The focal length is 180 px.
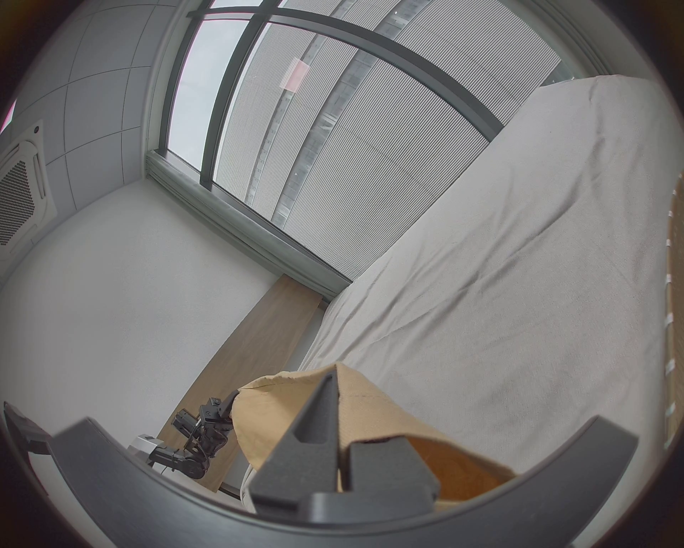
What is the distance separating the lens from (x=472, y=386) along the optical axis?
0.700 feet

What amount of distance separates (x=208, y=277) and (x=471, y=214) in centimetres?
159.2

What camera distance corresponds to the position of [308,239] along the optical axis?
4.727 feet

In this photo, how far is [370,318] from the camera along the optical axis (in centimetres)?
69.3

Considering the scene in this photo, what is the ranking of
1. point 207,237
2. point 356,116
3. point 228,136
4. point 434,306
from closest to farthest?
point 434,306 < point 356,116 < point 228,136 < point 207,237

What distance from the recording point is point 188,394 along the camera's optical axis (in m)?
0.703

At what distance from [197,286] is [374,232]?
4.313 ft

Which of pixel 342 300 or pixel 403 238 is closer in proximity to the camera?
pixel 403 238

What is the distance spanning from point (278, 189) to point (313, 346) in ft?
3.742

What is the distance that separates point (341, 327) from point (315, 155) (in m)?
1.047

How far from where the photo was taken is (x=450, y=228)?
55.9 cm

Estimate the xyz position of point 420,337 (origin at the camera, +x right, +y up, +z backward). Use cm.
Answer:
(18.0, -14.1, -39.0)

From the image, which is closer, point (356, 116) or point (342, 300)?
point (356, 116)

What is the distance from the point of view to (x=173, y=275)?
41.73 inches

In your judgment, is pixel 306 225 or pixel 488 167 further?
pixel 306 225

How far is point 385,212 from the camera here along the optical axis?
1129mm

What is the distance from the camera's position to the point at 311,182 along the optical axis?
116.8cm

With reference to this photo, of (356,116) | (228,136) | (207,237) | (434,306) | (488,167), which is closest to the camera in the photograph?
(434,306)

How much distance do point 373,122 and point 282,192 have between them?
78.8cm

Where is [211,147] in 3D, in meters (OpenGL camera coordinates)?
(-1.080, 1.060, -1.140)

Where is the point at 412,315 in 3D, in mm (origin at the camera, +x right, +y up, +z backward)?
(191, -107, -469)

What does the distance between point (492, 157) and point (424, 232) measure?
1.415ft

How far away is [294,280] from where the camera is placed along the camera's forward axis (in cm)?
154.8
